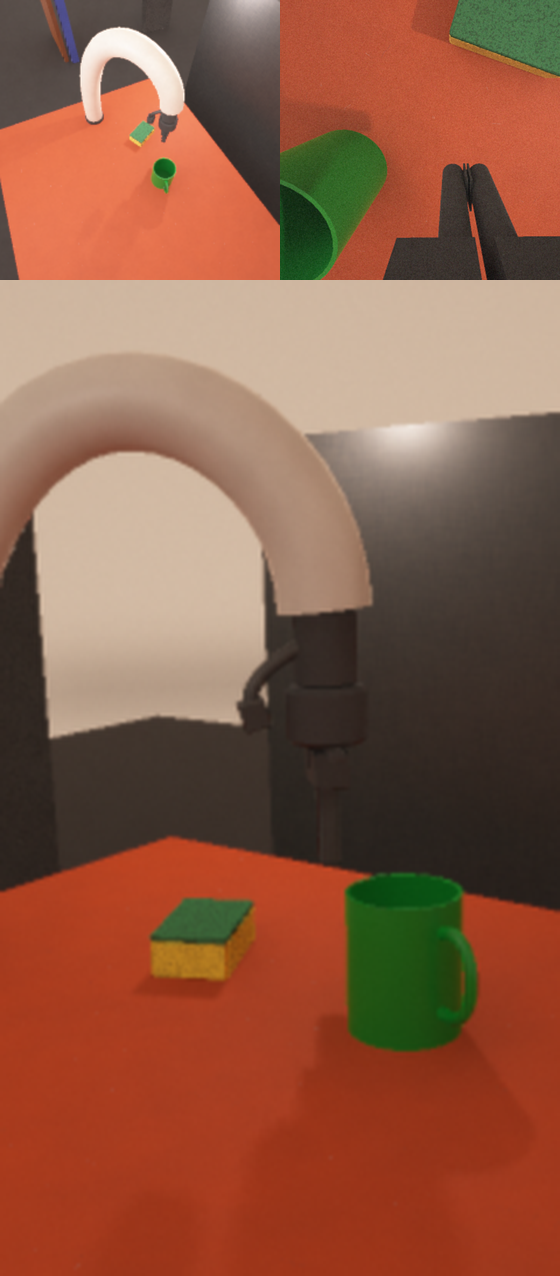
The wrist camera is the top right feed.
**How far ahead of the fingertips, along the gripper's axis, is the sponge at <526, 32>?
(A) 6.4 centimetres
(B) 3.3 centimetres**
A

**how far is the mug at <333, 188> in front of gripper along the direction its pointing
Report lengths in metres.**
0.009 metres

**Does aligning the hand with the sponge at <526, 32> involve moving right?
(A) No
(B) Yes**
B

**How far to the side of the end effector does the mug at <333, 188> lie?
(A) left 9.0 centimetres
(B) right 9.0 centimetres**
A

